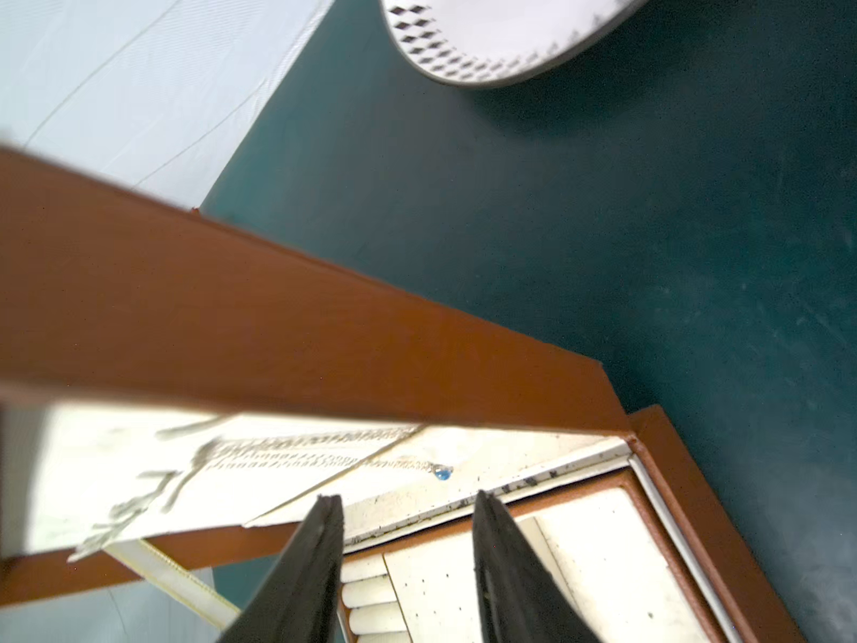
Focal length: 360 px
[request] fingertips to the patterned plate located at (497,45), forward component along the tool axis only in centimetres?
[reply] 20.3
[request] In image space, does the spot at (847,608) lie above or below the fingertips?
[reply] below
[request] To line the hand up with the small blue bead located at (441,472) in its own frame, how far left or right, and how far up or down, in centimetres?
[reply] right 2.0 / down 6.3
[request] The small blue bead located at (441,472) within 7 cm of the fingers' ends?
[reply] nope
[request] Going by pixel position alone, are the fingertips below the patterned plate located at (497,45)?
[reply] yep
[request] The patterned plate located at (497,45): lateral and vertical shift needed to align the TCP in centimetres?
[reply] right 5.6 / up 12.6
